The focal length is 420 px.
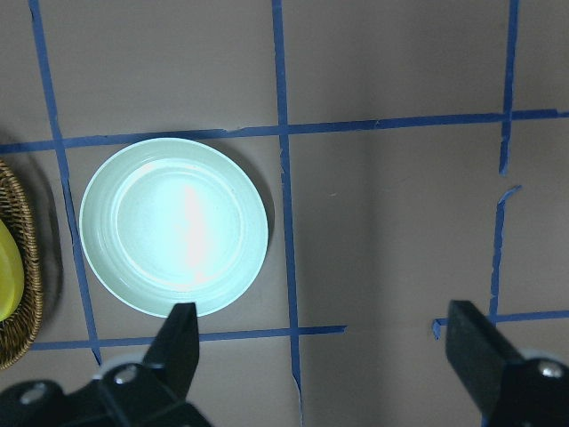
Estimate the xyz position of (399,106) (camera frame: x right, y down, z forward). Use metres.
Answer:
(0.114, -0.111, 0.438)

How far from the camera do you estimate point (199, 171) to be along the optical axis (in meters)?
0.441

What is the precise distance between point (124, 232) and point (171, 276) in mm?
70

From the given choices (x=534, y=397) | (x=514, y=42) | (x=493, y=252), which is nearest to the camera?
(x=534, y=397)

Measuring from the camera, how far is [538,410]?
80mm

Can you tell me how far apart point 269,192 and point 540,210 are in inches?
12.13

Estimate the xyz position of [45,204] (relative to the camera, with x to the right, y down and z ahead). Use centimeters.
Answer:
(-26.9, -0.9, 45.2)

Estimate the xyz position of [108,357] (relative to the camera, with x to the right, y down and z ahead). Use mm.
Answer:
(-221, 175, 498)

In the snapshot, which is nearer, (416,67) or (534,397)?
(534,397)

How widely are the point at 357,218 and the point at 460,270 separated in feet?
0.453

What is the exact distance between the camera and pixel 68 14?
409mm

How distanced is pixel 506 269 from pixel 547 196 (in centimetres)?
9.5

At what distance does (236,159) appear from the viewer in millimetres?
446

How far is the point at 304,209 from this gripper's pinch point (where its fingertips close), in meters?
0.305

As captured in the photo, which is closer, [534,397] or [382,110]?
[534,397]

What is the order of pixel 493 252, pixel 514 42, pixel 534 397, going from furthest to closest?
pixel 493 252 → pixel 514 42 → pixel 534 397

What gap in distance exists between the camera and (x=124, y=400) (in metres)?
0.089

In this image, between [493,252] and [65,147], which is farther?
[493,252]

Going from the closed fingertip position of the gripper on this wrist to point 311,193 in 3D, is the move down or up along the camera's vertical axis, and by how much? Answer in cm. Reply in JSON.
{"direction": "up", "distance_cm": 5.9}

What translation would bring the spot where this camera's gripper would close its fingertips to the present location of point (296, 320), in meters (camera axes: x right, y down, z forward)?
(-0.006, 0.090, 0.334)

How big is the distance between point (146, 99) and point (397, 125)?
265 millimetres

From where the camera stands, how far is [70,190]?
45.0cm

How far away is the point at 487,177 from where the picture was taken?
45.9 centimetres

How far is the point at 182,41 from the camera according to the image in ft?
1.370

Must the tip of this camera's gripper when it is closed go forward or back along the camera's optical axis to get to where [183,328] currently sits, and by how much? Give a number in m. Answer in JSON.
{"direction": "back", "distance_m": 0.031}

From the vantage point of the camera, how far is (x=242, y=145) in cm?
44.3

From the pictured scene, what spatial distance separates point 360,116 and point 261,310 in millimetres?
247
